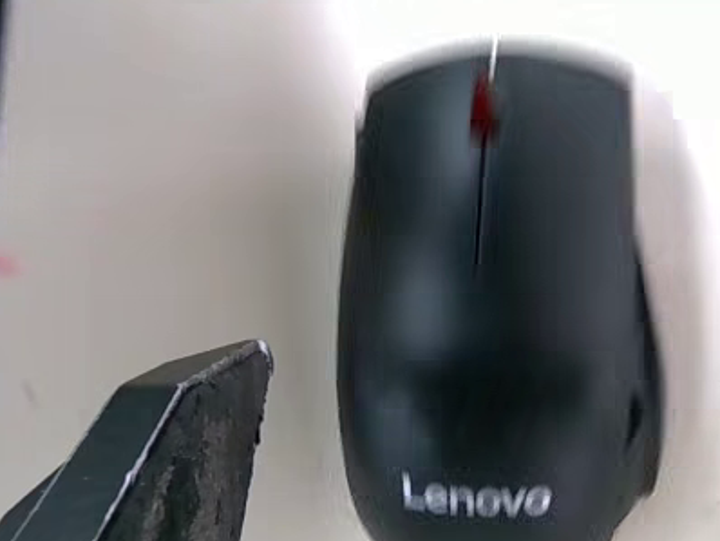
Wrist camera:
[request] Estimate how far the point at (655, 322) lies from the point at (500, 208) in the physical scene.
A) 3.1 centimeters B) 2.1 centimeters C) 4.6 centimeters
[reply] C
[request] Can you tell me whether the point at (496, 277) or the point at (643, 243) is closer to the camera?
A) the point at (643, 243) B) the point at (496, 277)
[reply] B
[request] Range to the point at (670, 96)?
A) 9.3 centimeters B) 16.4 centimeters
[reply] B
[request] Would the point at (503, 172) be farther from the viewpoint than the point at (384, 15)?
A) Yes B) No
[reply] B
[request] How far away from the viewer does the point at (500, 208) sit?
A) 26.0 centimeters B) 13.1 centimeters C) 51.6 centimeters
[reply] B
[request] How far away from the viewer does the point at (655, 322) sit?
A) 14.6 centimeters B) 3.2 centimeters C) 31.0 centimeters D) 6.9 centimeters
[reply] A
